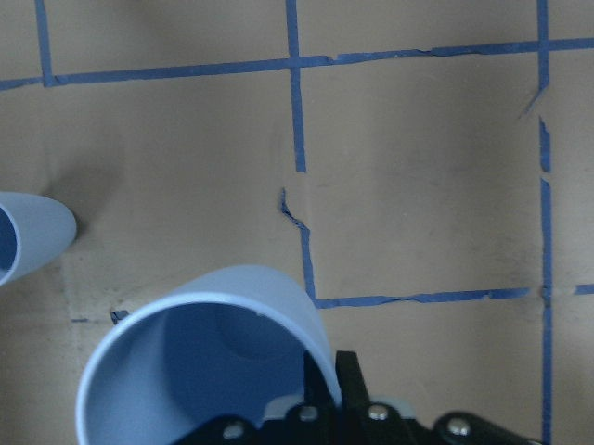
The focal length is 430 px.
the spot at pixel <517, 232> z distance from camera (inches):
16.6
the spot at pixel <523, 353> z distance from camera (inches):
17.1
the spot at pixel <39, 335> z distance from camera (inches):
17.5
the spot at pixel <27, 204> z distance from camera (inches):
14.2
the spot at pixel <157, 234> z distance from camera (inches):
16.9
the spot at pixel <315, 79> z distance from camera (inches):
16.1
